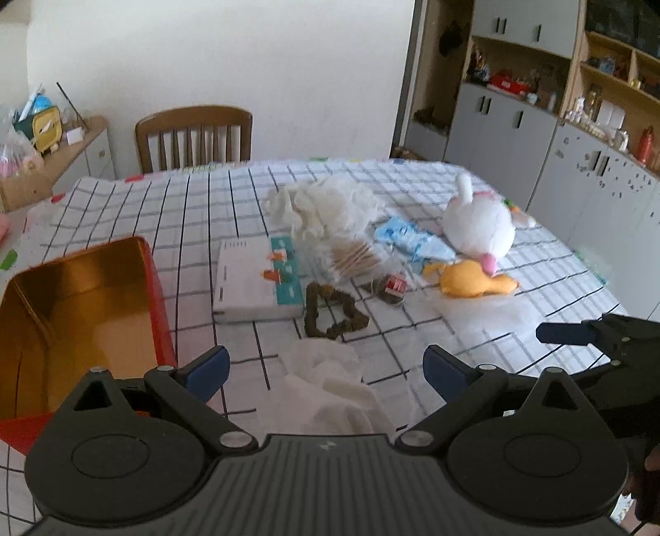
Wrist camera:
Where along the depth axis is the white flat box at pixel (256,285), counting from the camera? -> Around 29.1 cm
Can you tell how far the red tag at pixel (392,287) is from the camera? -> Around 31.1 cm
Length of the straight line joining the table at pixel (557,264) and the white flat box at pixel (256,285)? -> Around 48.6 cm
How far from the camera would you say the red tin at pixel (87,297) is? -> Around 26.8 cm
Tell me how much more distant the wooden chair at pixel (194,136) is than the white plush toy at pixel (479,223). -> Around 65.9 cm
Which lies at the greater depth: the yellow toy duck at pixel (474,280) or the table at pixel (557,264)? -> The table
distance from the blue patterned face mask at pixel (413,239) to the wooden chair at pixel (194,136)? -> Around 100.4 cm
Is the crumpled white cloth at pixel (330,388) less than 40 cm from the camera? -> Yes
